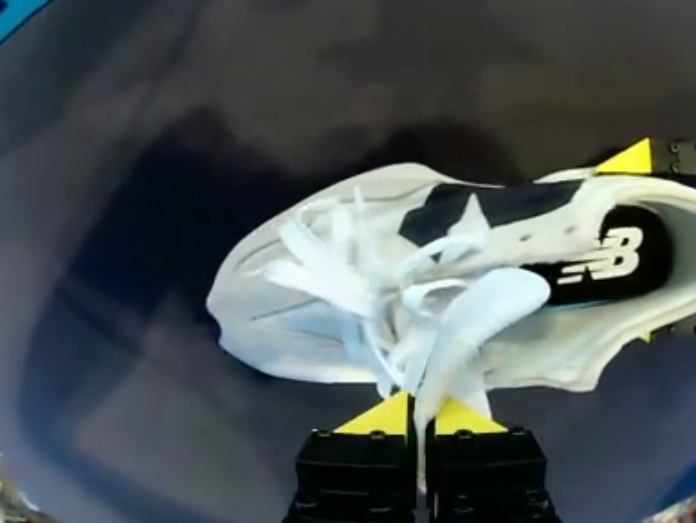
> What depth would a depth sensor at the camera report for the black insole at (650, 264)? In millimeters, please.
173
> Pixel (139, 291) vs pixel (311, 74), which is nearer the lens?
pixel (311, 74)
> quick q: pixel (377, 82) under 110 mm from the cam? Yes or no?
no
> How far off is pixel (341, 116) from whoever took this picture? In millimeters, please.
219
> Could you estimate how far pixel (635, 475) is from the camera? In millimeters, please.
246
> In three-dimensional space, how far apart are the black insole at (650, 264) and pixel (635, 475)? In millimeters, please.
241
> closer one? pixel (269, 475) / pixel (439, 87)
pixel (439, 87)
